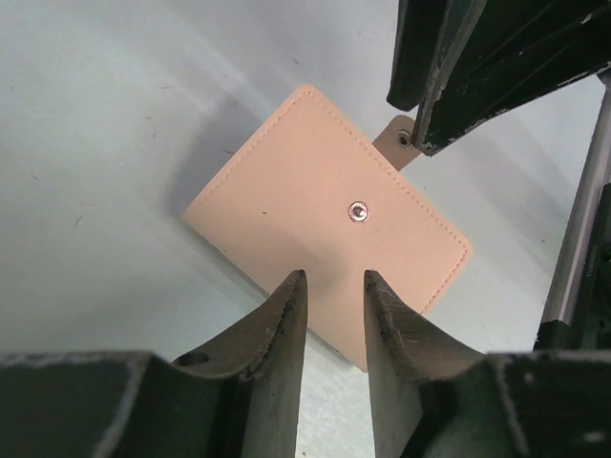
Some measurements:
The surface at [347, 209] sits 16.8 cm from the camera.
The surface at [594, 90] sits 39.9 cm from the camera.
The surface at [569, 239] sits 29.7 cm from the camera.
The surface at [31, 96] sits 17.0 cm from the camera.
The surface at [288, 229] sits 16.6 cm from the camera.
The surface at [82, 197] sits 16.6 cm from the camera.
